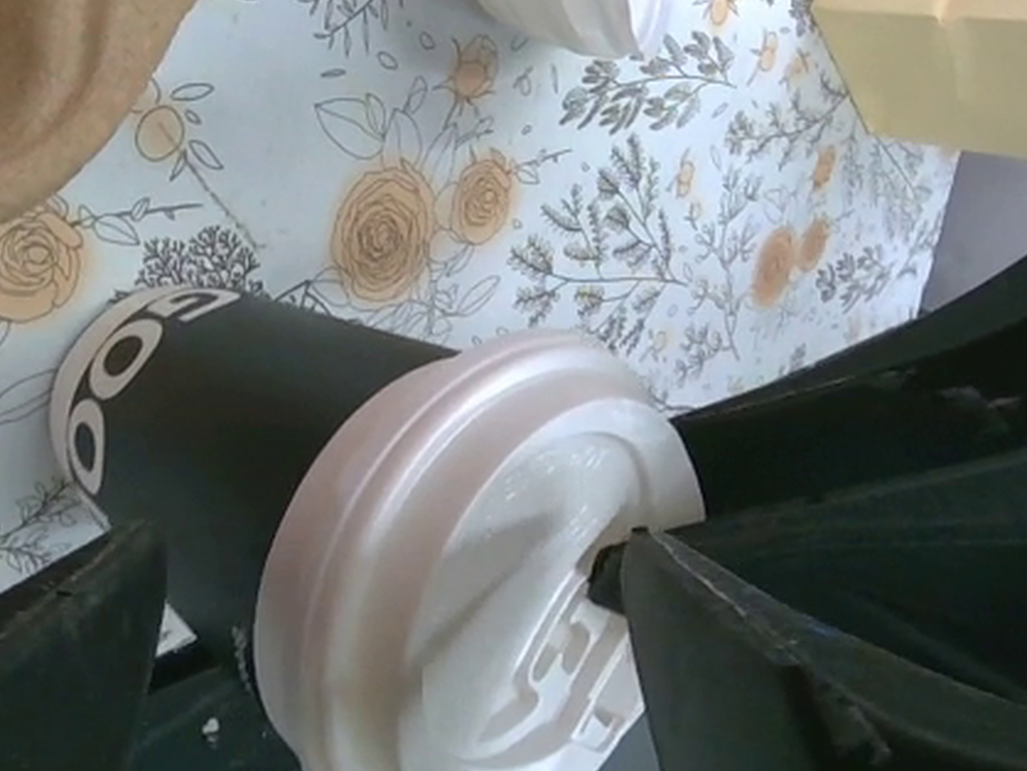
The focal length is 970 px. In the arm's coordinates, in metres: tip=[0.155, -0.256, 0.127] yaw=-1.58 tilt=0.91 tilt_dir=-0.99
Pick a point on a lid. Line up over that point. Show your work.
Lid: at (448, 683)
Spot straight below the gripper: (197, 454)
Offset right in the picture ≈ -0.003 m
Offset up in the picture ≈ -0.016 m
Picture right, in the arm's axes = (cos(yaw), sin(yaw)) = (cos(-1.58), sin(-1.58)) = (-0.009, -1.000)
Picture up, in the arm's axes = (-sin(yaw), cos(yaw)) = (1.000, -0.009)
Move = offset right × picture right + offset up × picture up = -0.003 × (-0.009, -1.000) + (-0.016) × (1.000, -0.009) = (-0.016, 0.003) m
Target = tip + move = (0.155, -0.256) + (-0.016, 0.003) = (0.139, -0.253) m
Length of the move = √((-0.016)² + 0.003²) = 0.016 m
Already lined up (within 0.02 m)? 0.016 < 0.02, so yes
